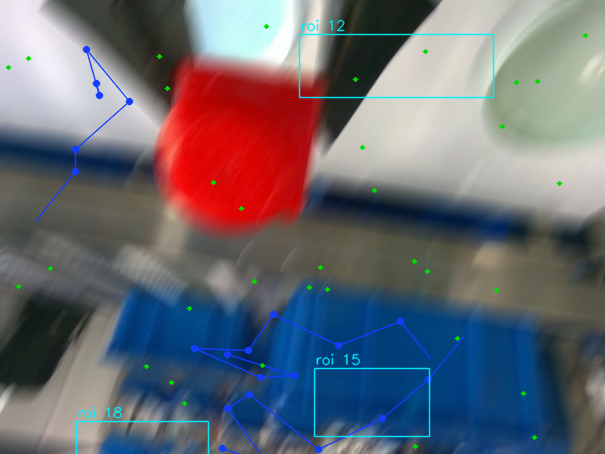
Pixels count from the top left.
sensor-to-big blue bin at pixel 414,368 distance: 45.8 cm
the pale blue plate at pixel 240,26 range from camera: 38.1 cm
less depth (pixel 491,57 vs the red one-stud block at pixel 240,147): The red one-stud block at pixel 240,147
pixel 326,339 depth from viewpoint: 46.4 cm
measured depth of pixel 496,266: 50.7 cm
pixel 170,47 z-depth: 7.5 cm
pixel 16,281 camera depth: 116.3 cm
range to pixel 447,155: 50.5 cm
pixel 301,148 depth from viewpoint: 7.7 cm
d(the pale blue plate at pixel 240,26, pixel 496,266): 43.6 cm
